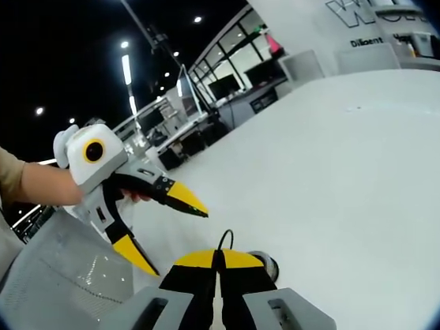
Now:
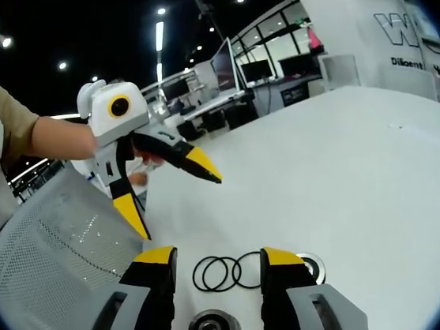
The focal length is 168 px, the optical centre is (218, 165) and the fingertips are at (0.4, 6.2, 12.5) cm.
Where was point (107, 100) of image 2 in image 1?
[81, 147]
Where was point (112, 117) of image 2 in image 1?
[89, 163]
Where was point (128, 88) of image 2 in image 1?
[99, 130]
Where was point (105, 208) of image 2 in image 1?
[103, 246]
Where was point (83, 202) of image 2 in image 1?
[80, 244]
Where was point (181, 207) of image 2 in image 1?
[175, 233]
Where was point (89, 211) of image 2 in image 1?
[88, 252]
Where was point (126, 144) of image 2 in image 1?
[112, 183]
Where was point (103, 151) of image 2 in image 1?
[90, 198]
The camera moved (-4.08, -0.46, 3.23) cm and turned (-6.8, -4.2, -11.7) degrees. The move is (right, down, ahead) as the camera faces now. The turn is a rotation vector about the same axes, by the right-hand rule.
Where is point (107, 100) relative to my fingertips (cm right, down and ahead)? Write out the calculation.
Same point in image 1: (81, 147)
Lens distortion: too large to triangulate
Estimated depth: about 14.1 cm
Right of the camera: about -11.9 cm
Down from the camera: about -7.0 cm
From the fingertips = (right, down, depth) - fingertips = (-11.9, -7.0, 14.1) - (0.4, 6.2, 12.5) = (-12.3, -13.2, 1.6) cm
Between the fingers? no
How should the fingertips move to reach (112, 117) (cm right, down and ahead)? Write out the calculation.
Same point in image 1: (89, 163)
Lens distortion: too large to triangulate
Estimated depth: about 14.9 cm
Right of the camera: about -11.4 cm
Down from the camera: about -5.2 cm
From the fingertips = (right, down, depth) - fingertips = (-11.4, -5.2, 14.9) - (0.4, 6.2, 12.5) = (-11.8, -11.4, 2.4) cm
Between the fingers? no
